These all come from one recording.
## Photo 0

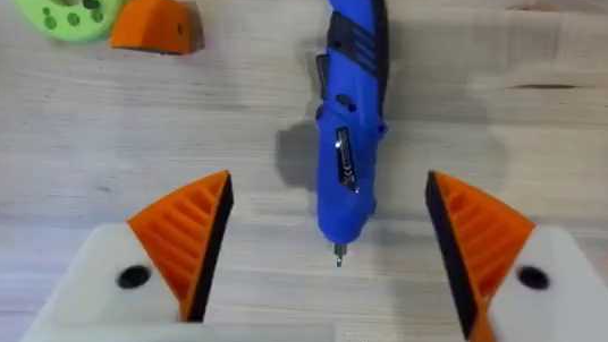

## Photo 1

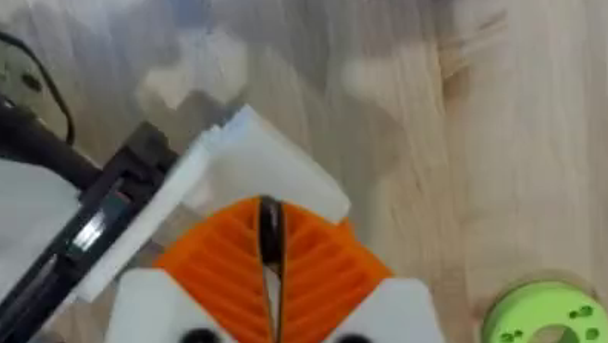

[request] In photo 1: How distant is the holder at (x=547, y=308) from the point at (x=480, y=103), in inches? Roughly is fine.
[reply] Around 6 inches
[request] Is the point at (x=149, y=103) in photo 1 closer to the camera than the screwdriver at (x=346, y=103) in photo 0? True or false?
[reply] False
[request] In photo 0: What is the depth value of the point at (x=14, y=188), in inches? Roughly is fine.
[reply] Around 15 inches
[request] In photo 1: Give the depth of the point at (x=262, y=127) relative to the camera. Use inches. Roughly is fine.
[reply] Around 8 inches
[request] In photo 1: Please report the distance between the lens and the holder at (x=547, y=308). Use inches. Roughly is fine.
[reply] Around 16 inches
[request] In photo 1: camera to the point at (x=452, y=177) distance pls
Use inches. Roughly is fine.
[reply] Around 15 inches
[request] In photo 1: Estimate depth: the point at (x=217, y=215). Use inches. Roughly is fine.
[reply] Around 7 inches
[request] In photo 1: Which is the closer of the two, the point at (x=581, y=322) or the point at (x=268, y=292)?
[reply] The point at (x=268, y=292)
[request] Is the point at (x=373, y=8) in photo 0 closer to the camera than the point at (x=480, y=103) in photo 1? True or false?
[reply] True
